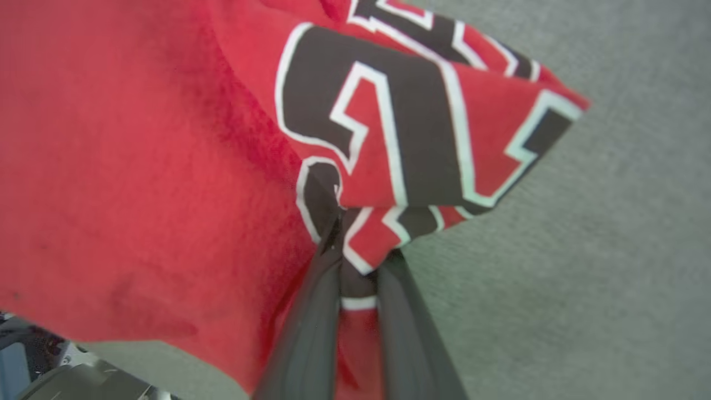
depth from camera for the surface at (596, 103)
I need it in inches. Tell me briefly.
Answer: Depth: 4.3 inches.
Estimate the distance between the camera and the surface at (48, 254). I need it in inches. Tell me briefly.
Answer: Close to 4.6 inches.
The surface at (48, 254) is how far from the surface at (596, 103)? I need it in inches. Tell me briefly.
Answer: Somewhere around 9.7 inches.
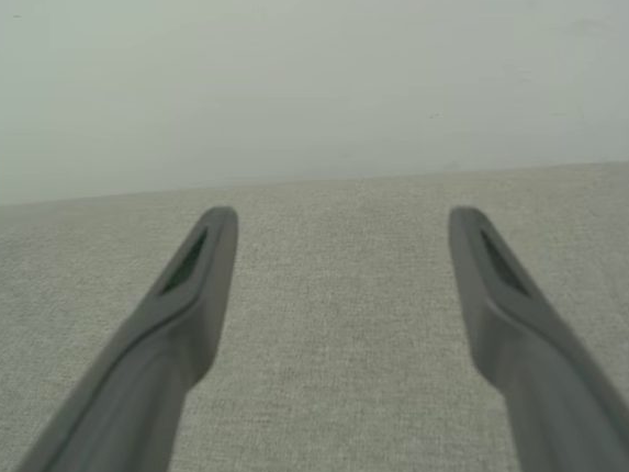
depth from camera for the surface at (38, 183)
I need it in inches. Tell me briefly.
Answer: Depth: 30.4 inches.
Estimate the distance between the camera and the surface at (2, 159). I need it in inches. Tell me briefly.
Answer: Close to 30.0 inches.
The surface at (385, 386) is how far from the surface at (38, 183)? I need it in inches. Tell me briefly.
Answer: Somewhere around 26.8 inches.
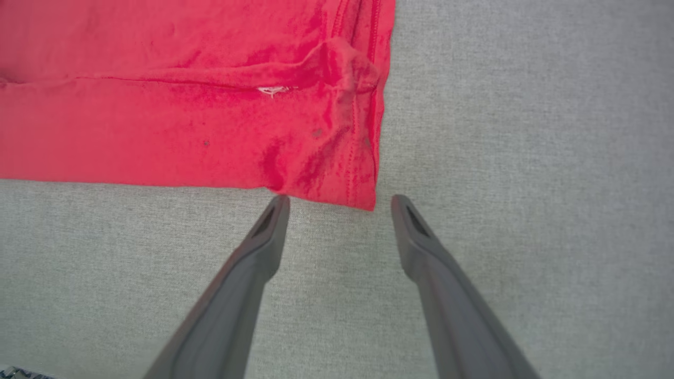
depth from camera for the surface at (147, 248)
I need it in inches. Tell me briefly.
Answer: Depth: 6.9 inches.
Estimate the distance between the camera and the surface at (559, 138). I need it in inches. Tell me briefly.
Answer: Close to 6.5 inches.
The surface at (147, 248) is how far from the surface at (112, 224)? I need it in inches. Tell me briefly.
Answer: Somewhere around 1.2 inches.
